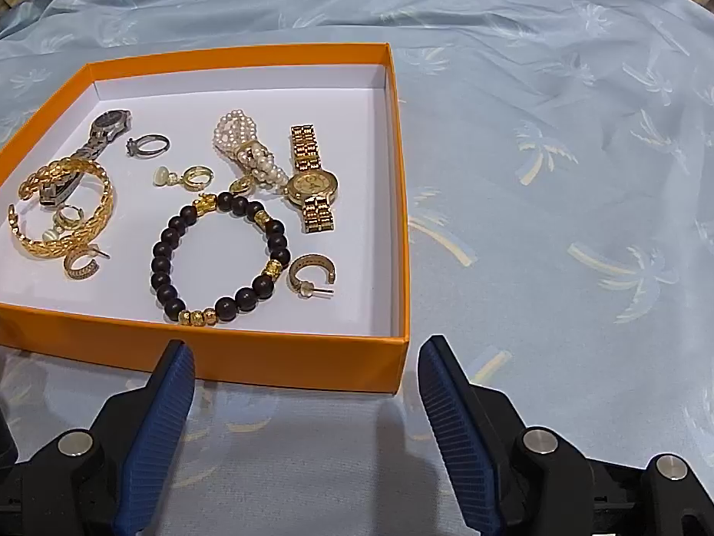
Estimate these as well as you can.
Seen from the camera, of the jewelry @ (224, 310) and the orange box the further one is the jewelry.
The jewelry @ (224, 310) is approximately 0.058 meters in width.
The direct distance between the jewelry @ (224, 310) and the orange box @ (348, 341) works out to 0.058 meters.
